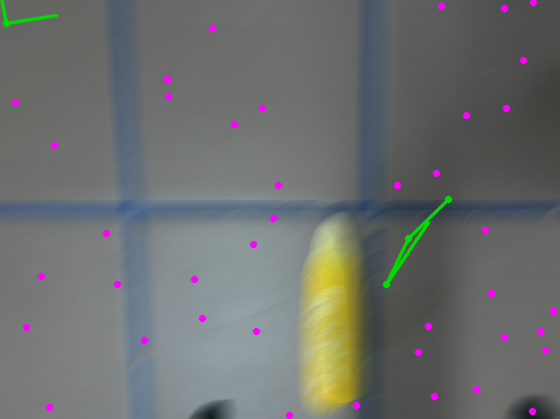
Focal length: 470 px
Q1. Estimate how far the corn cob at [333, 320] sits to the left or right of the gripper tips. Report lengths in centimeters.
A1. 1.0 left

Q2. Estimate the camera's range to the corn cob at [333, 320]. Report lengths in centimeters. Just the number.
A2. 44.4

